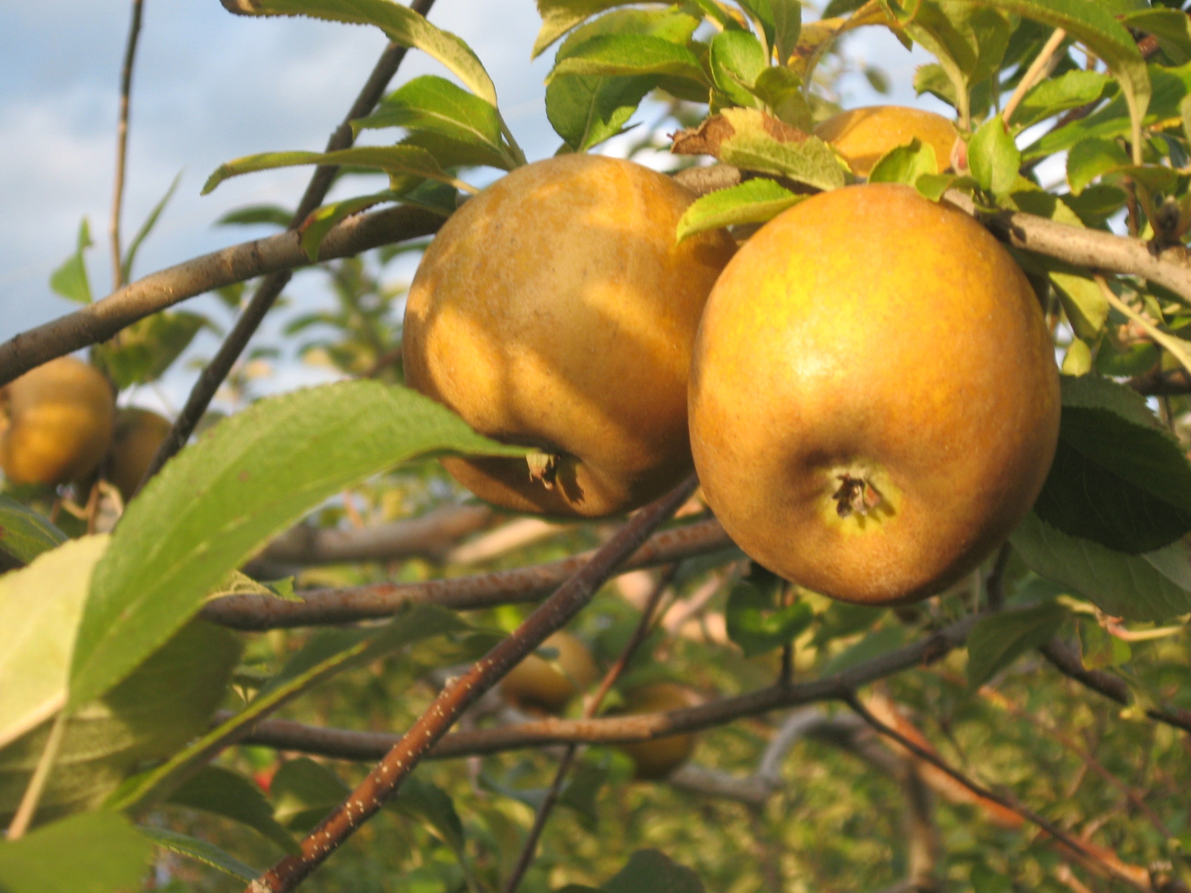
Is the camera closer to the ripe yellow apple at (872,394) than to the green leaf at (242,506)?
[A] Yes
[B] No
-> B
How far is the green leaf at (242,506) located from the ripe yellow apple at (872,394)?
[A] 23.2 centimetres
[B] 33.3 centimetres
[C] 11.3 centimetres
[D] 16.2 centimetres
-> C
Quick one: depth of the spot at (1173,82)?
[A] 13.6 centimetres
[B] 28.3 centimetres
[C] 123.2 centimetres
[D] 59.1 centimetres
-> B
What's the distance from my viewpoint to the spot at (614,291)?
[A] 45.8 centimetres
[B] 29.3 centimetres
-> B
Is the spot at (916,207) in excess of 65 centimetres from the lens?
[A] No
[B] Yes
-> A
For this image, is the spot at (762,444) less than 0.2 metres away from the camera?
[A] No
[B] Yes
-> A
